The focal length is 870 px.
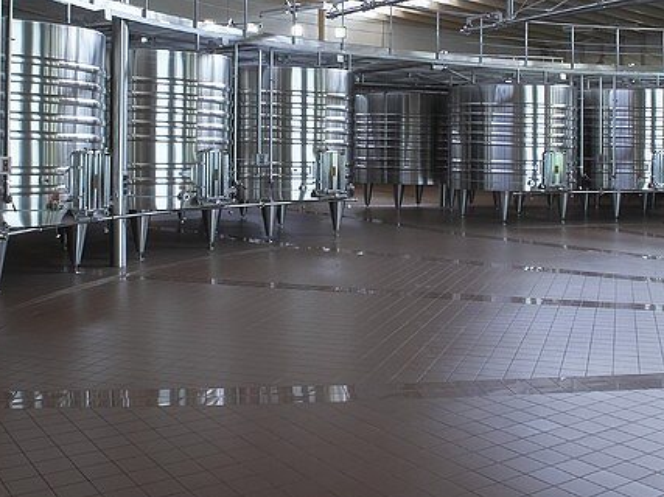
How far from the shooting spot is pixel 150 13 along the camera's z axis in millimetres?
12693

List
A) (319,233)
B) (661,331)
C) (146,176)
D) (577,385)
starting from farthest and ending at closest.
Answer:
(319,233), (146,176), (661,331), (577,385)

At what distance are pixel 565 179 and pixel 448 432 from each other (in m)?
17.3

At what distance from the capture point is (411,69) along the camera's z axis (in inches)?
845

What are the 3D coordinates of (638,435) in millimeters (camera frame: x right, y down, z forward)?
(1919, 1150, 5708)

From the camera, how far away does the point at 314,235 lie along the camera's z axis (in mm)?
17836

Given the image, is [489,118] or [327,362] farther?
[489,118]

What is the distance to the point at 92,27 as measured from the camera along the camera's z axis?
13.4 metres

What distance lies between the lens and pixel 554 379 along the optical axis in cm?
697

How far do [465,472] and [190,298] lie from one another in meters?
5.81

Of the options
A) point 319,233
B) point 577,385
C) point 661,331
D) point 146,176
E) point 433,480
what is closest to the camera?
point 433,480

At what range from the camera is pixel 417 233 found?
18316 millimetres

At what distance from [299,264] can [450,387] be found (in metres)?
6.85

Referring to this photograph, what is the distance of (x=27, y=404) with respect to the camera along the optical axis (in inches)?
242

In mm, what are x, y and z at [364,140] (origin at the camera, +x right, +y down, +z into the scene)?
(918, -3115, 24594)

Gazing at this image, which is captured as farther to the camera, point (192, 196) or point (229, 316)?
point (192, 196)

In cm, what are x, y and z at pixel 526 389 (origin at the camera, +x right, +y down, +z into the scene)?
(144, 102, 671)

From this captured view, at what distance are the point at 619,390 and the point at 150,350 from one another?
3.86 m

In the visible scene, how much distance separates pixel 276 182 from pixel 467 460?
1190cm

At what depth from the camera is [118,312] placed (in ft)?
30.8

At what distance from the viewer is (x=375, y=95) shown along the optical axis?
2463 centimetres

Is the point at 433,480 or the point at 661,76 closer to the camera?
the point at 433,480

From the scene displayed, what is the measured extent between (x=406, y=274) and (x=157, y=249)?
4.80 meters
